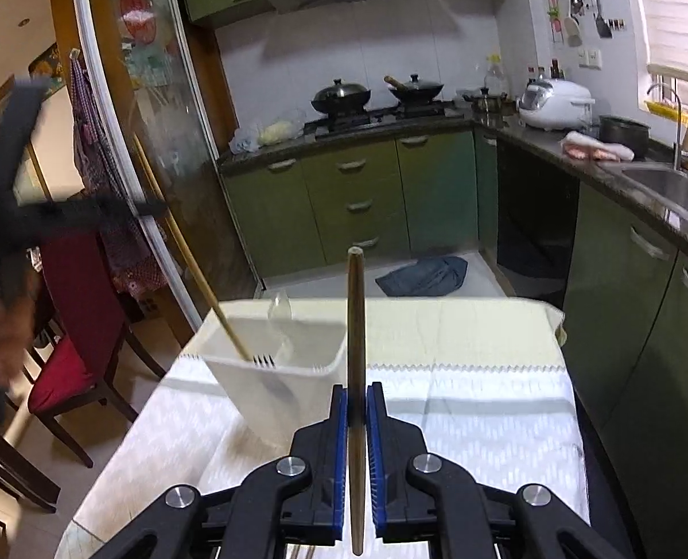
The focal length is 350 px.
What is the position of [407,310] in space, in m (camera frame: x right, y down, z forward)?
(0.100, 0.048, 0.549)

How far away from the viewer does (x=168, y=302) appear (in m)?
1.41

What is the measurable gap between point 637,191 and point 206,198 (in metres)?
1.63

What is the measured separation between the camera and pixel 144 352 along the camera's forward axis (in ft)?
4.81

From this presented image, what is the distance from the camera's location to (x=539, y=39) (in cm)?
133.5

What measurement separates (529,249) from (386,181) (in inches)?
30.76

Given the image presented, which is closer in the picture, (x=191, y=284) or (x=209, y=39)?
(x=191, y=284)

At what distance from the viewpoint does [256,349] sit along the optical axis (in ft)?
1.16

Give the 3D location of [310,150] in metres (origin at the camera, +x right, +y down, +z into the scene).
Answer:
(-0.164, -0.624, 1.628)

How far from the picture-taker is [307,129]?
6.058 feet

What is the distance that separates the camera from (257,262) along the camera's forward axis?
198.2cm

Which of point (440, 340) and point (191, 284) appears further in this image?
point (191, 284)

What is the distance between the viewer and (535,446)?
1.007 feet

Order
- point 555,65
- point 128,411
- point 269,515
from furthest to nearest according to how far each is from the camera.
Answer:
point 555,65, point 128,411, point 269,515

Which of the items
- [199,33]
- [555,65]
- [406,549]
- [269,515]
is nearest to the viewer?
[269,515]

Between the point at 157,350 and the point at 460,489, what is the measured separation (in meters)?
2.09

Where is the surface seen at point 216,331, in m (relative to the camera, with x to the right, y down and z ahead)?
(-0.128, 0.050, 0.337)

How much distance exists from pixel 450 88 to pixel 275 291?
1668mm

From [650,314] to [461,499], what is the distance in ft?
2.79

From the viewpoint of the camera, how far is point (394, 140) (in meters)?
1.61

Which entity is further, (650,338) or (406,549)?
(650,338)

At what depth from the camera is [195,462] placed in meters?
0.38

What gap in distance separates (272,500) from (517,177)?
1.41 metres
